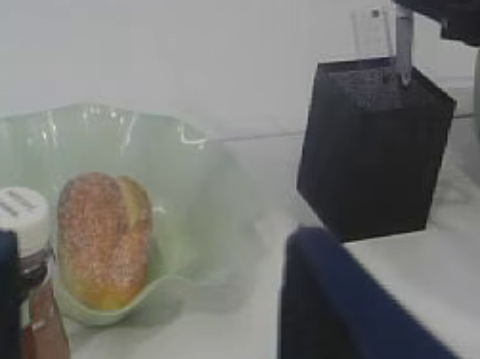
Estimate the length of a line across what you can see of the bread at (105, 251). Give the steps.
Physical size ≈ 8.9 cm
Edges: (105, 174), (105, 310)
Apparent size = 310 - 174 = 136 px
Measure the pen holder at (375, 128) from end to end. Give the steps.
Physical size ≈ 13.1 cm
Edges: (360, 238), (390, 59)
Apparent size = √((390 - 360)² + (238 - 59)²) = 181 px
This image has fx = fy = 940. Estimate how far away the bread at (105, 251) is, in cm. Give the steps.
Distance from the camera = focal length · physical size / apparent size = 940 · 8.9 / 136 = 61.5 cm
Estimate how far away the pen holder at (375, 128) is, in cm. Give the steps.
Distance from the camera = focal length · physical size / apparent size = 940 · 13.1 / 181 = 68.0 cm
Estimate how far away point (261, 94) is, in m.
0.86
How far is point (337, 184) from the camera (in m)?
0.67
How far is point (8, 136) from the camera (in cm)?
68.4
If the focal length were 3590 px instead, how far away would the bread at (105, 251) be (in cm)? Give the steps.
Distance from the camera = focal length · physical size / apparent size = 3590 · 8.9 / 136 = 234.9 cm
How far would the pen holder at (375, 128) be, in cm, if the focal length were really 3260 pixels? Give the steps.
Distance from the camera = focal length · physical size / apparent size = 3260 · 13.1 / 181 = 235.9 cm
